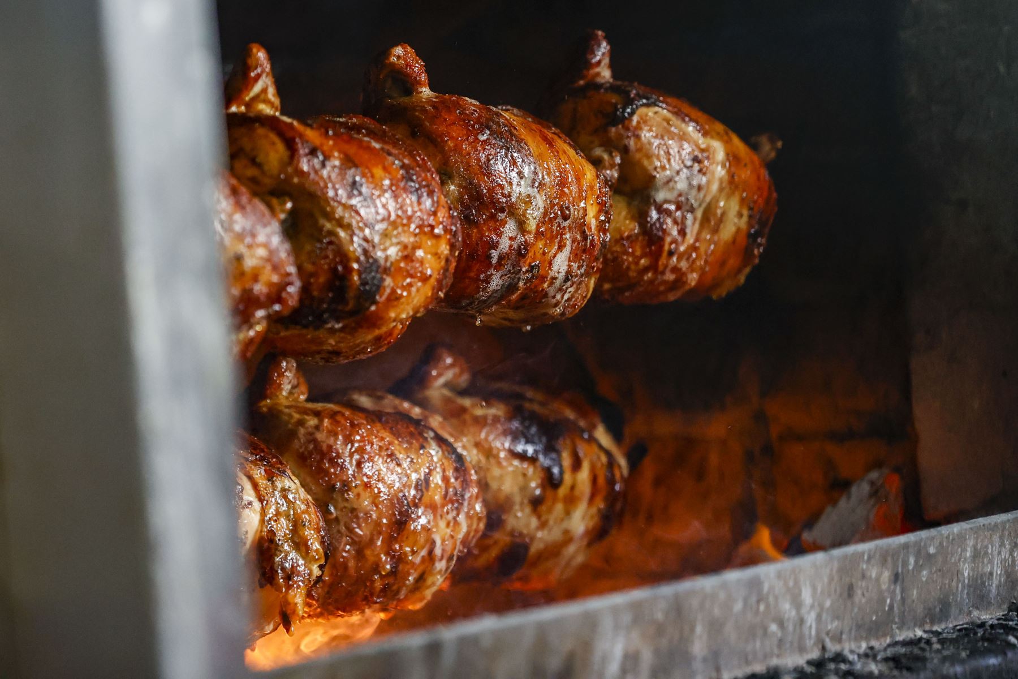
What's the camera's distance to the burning charcoal at (860, 513)? Measure in cm. Roughly is fine. Spell it out.
One hundred forty-six centimetres.
